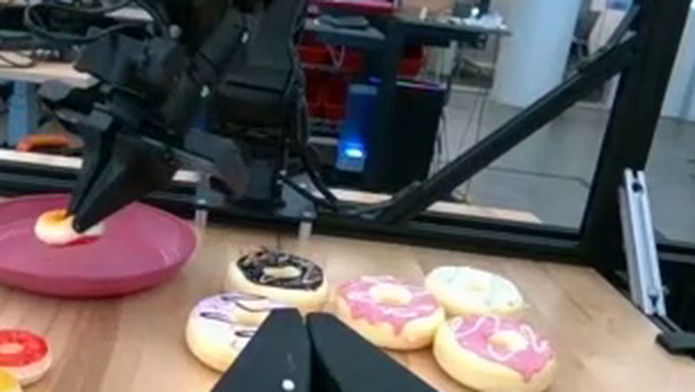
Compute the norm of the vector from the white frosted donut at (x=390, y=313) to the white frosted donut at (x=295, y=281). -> approximately 3.0 in
